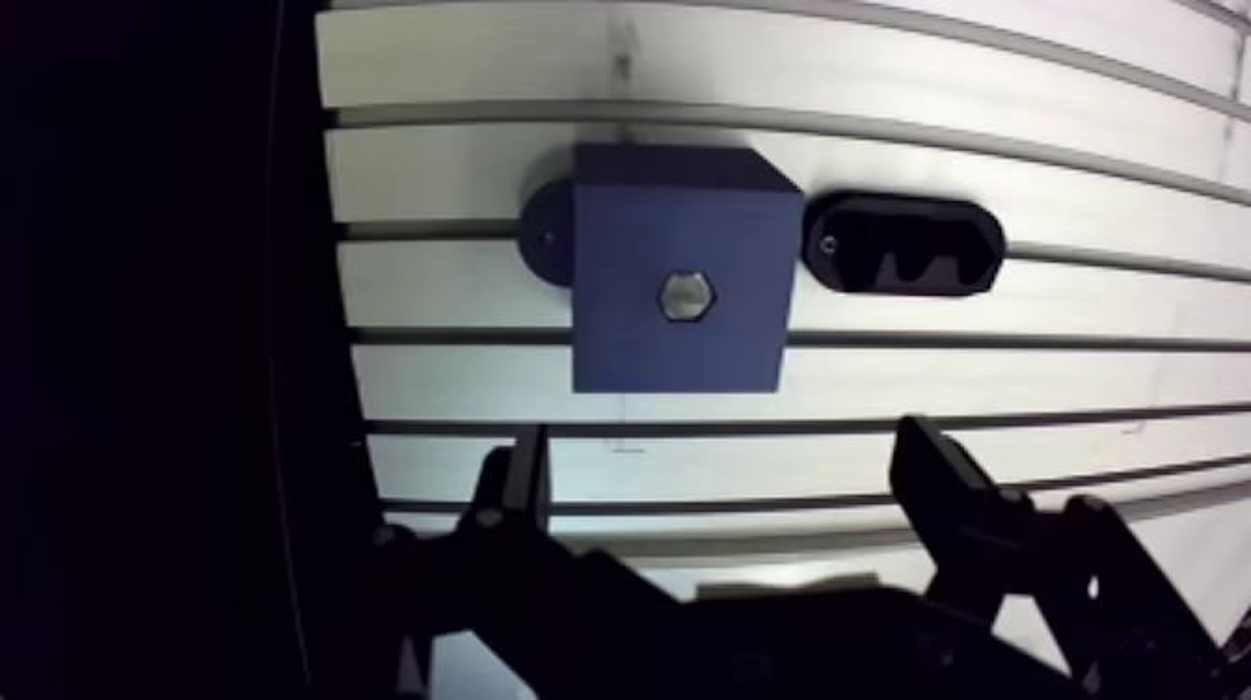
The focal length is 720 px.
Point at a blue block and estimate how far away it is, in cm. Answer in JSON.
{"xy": [674, 298], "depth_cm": 23.6}
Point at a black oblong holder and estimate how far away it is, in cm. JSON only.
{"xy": [901, 244], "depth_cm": 27.2}
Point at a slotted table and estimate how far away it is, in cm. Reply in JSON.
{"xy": [1043, 373], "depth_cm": 34.1}
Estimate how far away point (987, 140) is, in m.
0.287
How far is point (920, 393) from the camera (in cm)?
34.2
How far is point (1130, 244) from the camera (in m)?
0.304
